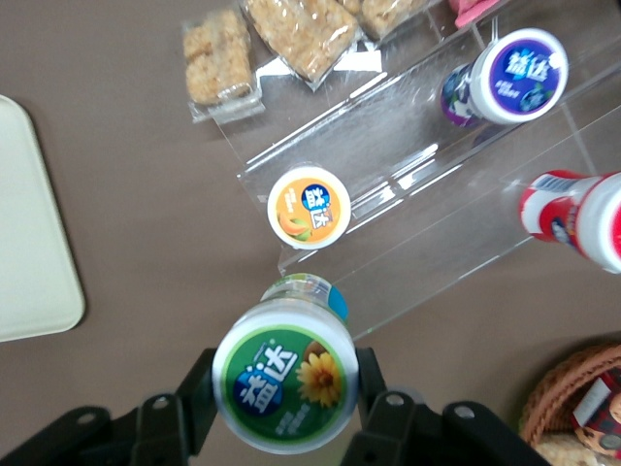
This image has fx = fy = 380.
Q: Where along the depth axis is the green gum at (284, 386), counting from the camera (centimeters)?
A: approximately 13.5 cm
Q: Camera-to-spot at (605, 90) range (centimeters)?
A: approximately 39.2 cm
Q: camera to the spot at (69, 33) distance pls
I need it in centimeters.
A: approximately 38.2 cm
